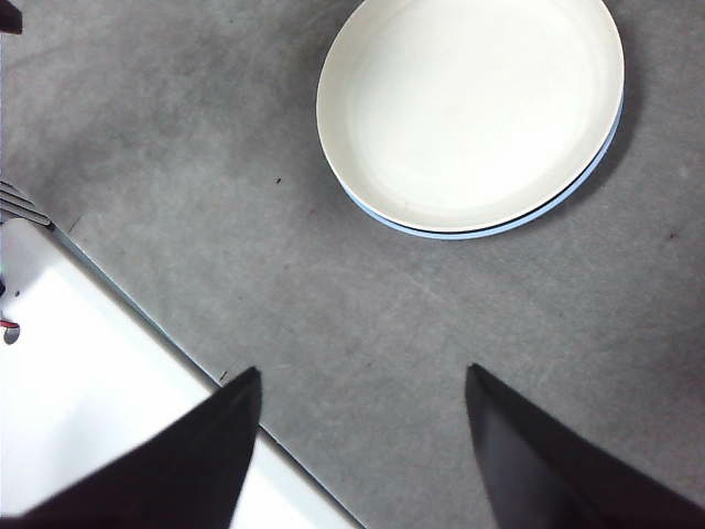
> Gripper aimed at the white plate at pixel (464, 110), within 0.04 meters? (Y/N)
N.
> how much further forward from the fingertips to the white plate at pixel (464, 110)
About 268 millimeters.
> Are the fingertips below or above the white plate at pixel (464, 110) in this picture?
Below.
